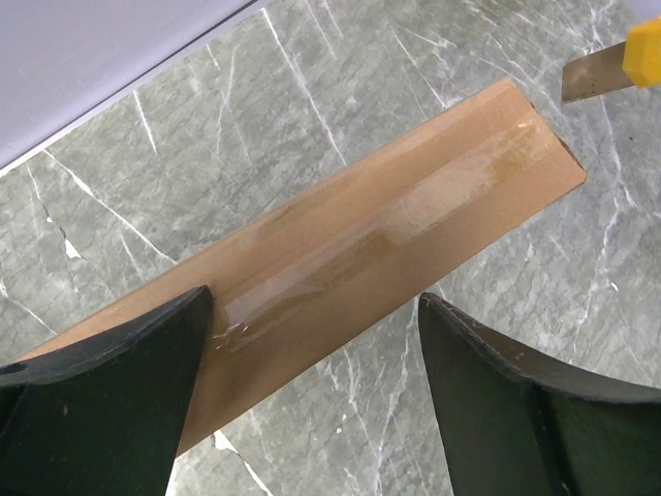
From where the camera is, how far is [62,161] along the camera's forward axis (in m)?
0.346

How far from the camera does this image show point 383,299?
6.28 inches

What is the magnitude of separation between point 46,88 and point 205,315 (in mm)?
309

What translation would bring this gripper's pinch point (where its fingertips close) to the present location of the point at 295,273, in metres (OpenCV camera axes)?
(-0.007, -0.009, 0.007)

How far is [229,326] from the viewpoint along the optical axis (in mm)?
151

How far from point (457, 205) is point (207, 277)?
0.343 feet

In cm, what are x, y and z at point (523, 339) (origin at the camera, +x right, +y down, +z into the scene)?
(16.8, 7.7, 34.8)

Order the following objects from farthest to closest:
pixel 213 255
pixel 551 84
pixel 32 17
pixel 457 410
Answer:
pixel 551 84, pixel 32 17, pixel 213 255, pixel 457 410

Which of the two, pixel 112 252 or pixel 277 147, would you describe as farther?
pixel 277 147

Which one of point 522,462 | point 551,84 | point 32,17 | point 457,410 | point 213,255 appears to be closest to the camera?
point 522,462

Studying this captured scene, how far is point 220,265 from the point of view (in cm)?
15.4

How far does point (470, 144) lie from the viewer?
174 millimetres

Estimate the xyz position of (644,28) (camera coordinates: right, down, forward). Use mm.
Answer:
(104, -73, 132)

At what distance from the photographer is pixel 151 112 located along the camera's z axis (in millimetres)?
363

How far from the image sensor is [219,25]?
1.283ft

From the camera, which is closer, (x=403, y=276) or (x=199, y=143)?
(x=403, y=276)

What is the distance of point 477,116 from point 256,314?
12.7cm

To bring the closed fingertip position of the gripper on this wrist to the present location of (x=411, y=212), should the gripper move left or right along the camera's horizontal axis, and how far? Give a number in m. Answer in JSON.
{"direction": "right", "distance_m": 0.039}

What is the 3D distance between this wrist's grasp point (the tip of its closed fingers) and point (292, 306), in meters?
0.010

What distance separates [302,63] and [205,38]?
9.6cm

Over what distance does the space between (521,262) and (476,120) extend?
227 mm

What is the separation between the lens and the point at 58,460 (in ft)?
0.224

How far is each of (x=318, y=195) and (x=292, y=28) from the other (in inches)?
12.10

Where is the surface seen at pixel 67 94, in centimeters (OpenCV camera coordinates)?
(-22.7, -13.5, 34.7)

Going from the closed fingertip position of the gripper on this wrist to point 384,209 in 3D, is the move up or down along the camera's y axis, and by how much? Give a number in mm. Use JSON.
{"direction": "up", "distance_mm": 34}

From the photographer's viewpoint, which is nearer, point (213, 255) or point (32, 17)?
point (213, 255)

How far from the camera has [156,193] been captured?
347 mm
